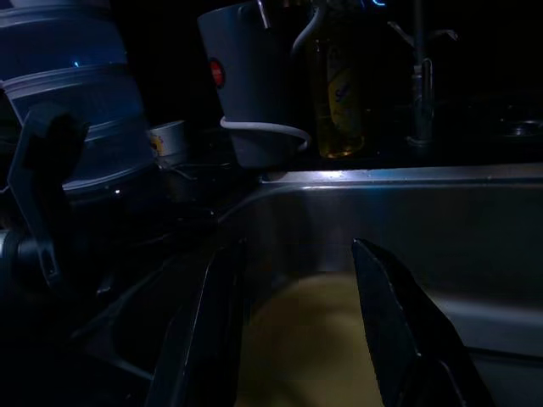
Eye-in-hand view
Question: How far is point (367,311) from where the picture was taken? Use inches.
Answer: 3.7 inches

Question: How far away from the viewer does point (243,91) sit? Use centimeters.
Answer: 51.6 centimeters

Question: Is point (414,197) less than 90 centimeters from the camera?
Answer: Yes

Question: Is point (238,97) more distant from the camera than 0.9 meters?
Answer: No

